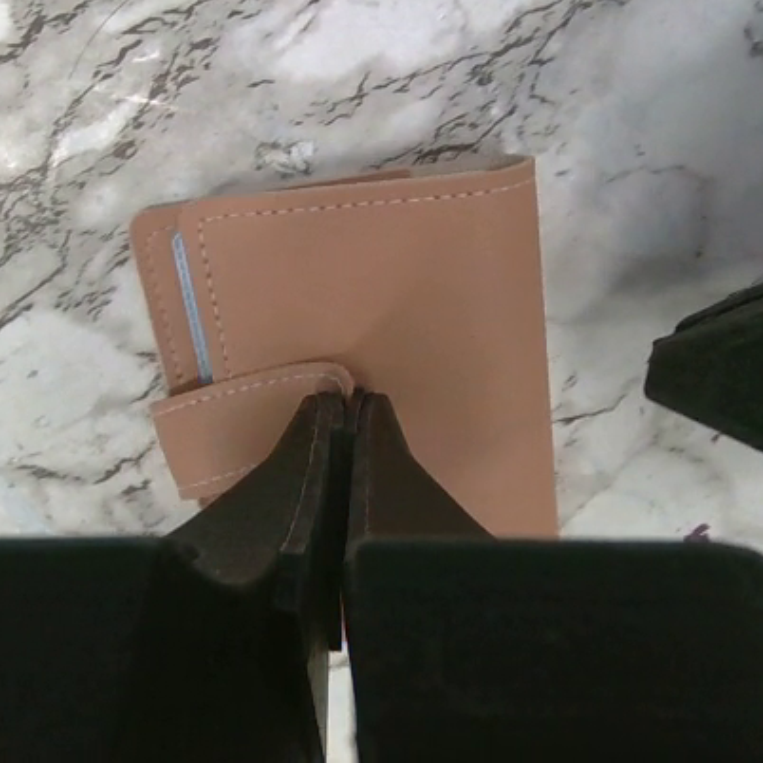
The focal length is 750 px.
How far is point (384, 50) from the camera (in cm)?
13.8
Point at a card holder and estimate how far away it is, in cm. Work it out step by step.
Position in the image: (390, 283)
Edges: (163, 371), (545, 347)
Span in pixels = sqrt((545 - 163)**2 + (371 - 347)**2) = 383 px
Real span ~ 7.9 cm
Depth = focal length * real span / span in pixels = 750 * 7.9 / 383 = 15.5 cm
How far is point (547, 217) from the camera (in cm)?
15.3
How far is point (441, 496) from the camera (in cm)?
9.2
